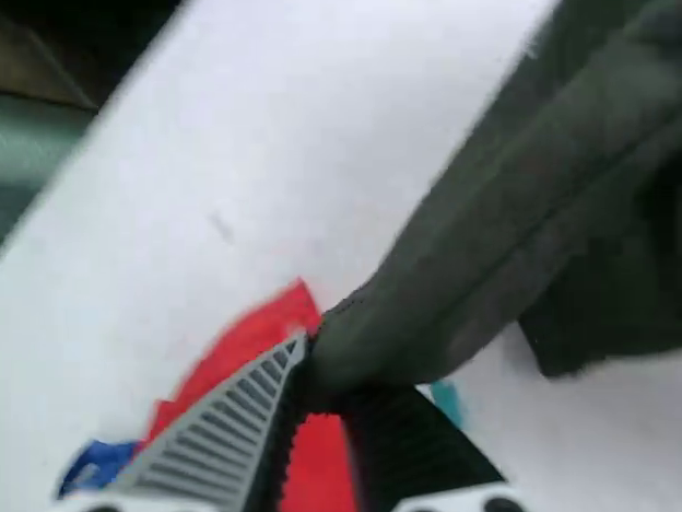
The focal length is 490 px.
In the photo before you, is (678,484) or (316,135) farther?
(316,135)

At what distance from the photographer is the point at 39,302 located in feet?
1.359

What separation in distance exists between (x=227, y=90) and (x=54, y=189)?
180mm

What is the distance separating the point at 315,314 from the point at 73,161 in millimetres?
250

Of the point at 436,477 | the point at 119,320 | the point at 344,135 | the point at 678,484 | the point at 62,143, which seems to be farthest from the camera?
the point at 62,143

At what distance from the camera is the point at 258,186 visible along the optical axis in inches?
13.13

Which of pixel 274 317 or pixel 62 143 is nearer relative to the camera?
pixel 274 317

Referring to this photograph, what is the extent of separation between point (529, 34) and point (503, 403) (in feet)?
0.665

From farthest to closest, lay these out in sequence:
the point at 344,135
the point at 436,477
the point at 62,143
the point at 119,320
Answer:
the point at 62,143 → the point at 119,320 → the point at 344,135 → the point at 436,477

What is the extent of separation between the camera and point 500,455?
0.275 metres

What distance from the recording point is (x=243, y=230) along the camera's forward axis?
13.31 inches

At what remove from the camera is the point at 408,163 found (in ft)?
0.966

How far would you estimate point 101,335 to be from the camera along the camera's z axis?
0.388 metres

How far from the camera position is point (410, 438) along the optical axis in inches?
3.75

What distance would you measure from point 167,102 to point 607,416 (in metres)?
0.347

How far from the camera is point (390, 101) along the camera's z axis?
0.981 ft

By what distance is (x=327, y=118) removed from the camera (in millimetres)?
315

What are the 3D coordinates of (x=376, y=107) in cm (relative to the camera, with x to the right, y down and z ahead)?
(2.2, -9.1, 30.2)

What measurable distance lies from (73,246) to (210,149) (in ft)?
0.488

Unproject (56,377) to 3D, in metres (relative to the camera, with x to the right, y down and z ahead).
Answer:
(-0.233, 0.100, 0.407)

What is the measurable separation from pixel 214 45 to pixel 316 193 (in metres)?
0.134

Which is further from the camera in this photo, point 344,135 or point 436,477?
point 344,135

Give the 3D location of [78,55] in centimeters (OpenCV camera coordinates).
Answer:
(-52.0, -39.7, 98.4)
